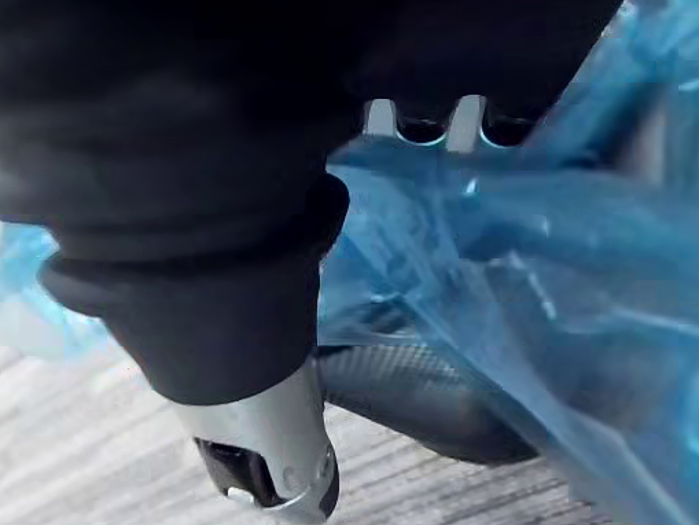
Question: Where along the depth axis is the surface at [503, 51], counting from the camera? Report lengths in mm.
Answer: Maybe 77 millimeters.

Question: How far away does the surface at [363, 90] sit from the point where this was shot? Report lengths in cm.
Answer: Somewhere near 8.2 centimeters.

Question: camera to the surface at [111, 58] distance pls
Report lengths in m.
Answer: The camera is 0.082 meters from the surface at [111, 58].

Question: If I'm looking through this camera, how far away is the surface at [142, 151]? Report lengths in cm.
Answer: The depth is 6.8 centimeters.

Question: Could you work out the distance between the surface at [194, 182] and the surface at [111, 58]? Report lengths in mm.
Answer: Straight line: 33 millimeters.

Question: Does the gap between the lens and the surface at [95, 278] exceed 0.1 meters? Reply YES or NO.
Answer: NO.

